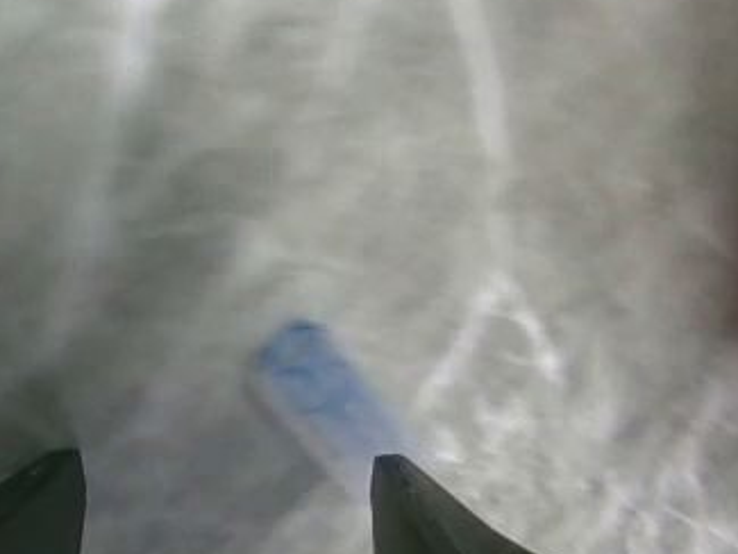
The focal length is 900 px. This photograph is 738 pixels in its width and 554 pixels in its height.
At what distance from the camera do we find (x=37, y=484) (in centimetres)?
11.8

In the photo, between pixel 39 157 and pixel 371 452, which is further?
pixel 371 452

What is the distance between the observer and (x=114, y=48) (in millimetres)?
121

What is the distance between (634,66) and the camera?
0.502ft

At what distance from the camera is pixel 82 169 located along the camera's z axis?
0.411 feet

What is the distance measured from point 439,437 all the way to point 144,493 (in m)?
0.06

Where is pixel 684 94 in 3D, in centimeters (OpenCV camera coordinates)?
(5.2, -3.0, 15.9)

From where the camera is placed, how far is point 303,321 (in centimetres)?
14.9

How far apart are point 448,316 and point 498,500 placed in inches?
1.88

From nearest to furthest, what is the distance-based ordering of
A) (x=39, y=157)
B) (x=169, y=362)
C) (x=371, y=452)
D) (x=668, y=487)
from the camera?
(x=39, y=157) < (x=169, y=362) < (x=371, y=452) < (x=668, y=487)

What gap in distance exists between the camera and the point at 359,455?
16.6 cm

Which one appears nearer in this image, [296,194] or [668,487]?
[296,194]

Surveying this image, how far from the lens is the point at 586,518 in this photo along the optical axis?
0.20 meters

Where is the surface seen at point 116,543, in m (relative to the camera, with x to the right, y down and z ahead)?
(-0.046, 0.048, 0.154)

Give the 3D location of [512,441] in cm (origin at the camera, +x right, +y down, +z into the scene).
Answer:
(2.8, 3.3, 17.9)

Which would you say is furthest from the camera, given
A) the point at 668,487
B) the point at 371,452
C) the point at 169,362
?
the point at 668,487

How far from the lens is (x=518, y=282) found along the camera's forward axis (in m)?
0.16

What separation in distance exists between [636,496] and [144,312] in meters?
0.12

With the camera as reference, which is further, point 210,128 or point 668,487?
point 668,487

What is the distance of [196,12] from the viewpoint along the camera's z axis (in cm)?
12.3

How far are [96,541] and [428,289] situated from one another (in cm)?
7.4

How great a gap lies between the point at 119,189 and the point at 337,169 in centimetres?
3.4

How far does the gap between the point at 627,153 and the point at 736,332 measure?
5.2 cm
